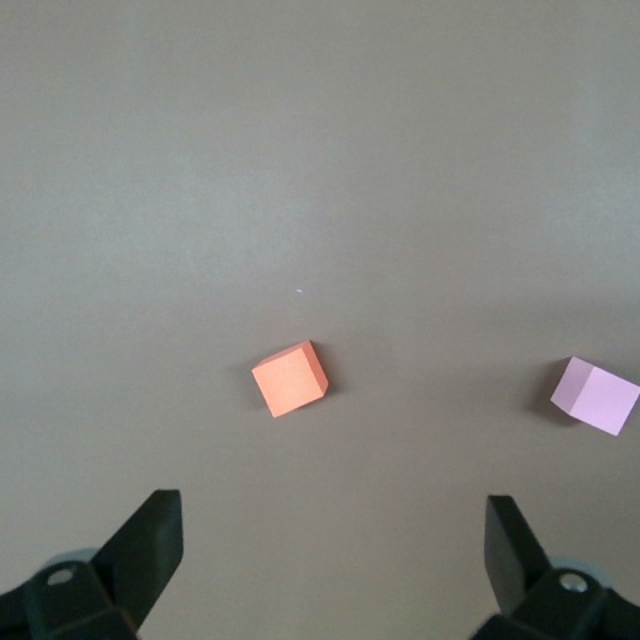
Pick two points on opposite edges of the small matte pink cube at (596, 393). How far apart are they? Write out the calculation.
Actual span ≈ 5.8 cm
Edge pixels: (584, 420), (606, 372)
Span in the image = √((606 - 584)² + (420 - 372)²) = 53 px
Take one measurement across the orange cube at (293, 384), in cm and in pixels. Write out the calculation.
Actual span ≈ 6.2 cm
Edge pixels: (280, 353), (302, 404)
Span in the image = √((302 - 280)² + (404 - 353)²) = 56 px
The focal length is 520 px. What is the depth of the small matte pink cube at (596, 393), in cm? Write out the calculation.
Distance from the camera = focal length × actual span / span in the image = 520 × 5.8 / 53 = 56.9 cm
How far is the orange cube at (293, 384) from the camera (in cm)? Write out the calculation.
Distance from the camera = focal length × actual span / span in the image = 520 × 6.2 / 56 = 57.6 cm
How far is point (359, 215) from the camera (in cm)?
60.7
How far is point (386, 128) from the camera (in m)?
0.59
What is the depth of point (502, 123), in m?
0.59
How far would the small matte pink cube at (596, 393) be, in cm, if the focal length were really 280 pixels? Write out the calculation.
Distance from the camera = focal length × actual span / span in the image = 280 × 5.8 / 53 = 30.6 cm
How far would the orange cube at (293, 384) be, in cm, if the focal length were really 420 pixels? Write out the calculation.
Distance from the camera = focal length × actual span / span in the image = 420 × 6.2 / 56 = 46.5 cm
